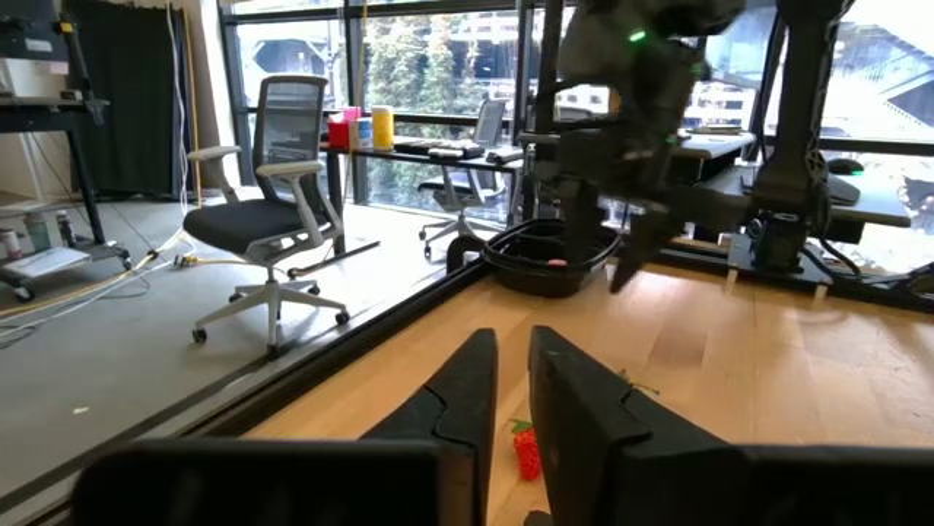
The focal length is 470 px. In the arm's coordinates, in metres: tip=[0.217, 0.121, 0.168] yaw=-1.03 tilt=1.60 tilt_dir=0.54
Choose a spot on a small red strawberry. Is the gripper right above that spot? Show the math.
Small red strawberry: pixel (523, 455)
Going straight down, the gripper lands: below the image
Error right in the image ≈ 0.030 m
Error up in the image ≈ 0.156 m
Image right, in the arm's axes = (cos(yaw), sin(yaw)) = (cos(-1.03), sin(-1.03)) = (0.515, -0.857)
Image up, in the arm's axes = (-sin(yaw), cos(yaw)) = (0.857, 0.515)
Move = error right × image right + error up × image up = 0.030 × (0.515, -0.857) + 0.156 × (0.857, 0.515) = (0.149, 0.055) m
Goal = tip + move = (0.217, 0.121) + (0.149, 0.055) = (0.366, 0.176) m
Length of the move = √(0.149² + 0.055²) = 0.159 m
Lined up (within 0.02 m)? 0.159 ≥ 0.02, so no
